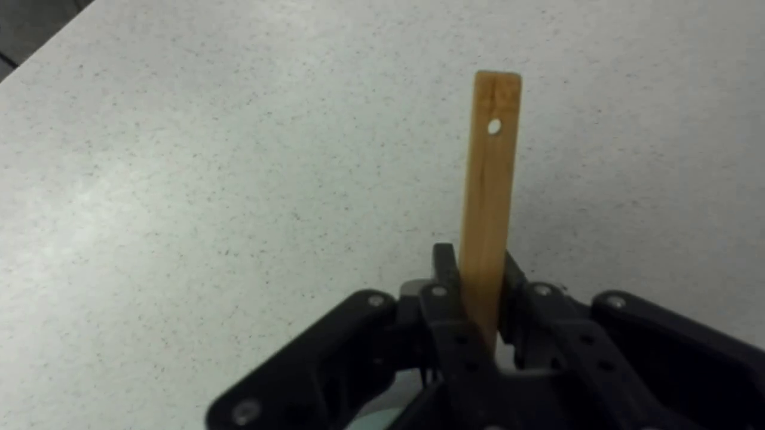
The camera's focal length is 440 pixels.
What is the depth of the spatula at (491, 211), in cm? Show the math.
Physical span ≈ 1.4 cm
Endpoints: (462, 208), (509, 213)
Span in the image = √((509 − 462)² + (213 − 208)²) = 47 px
Distance from the camera = focal length × physical span / span in the image = 440 × 1.4 / 47 = 13.1 cm
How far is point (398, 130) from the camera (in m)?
0.296
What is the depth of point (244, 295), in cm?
28.6
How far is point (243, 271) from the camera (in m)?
0.285
